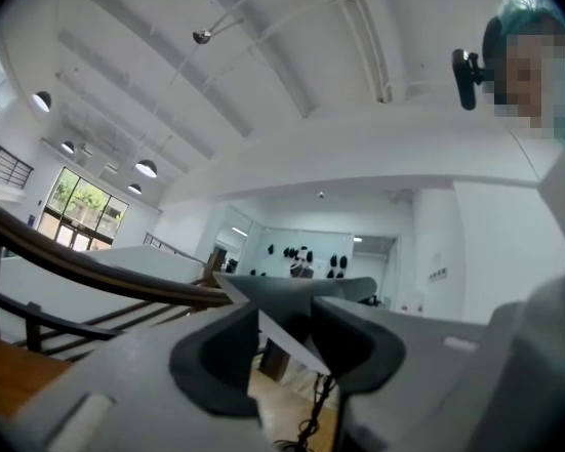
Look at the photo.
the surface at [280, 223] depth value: 4283 mm
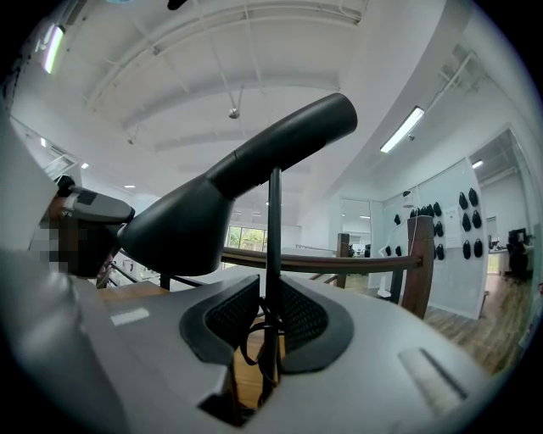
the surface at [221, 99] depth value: 2197 mm
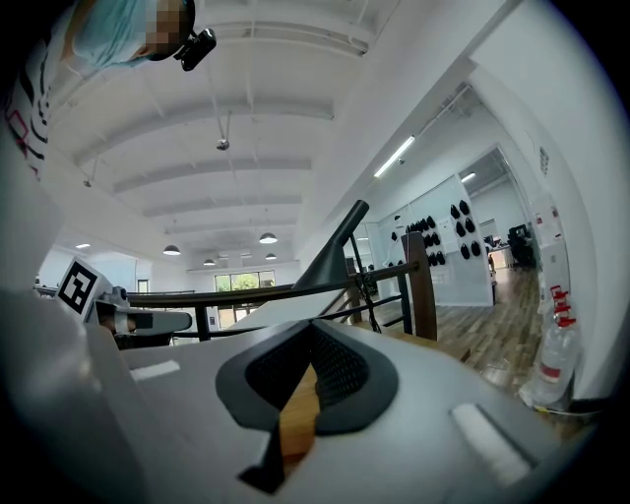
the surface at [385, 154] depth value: 1371 mm
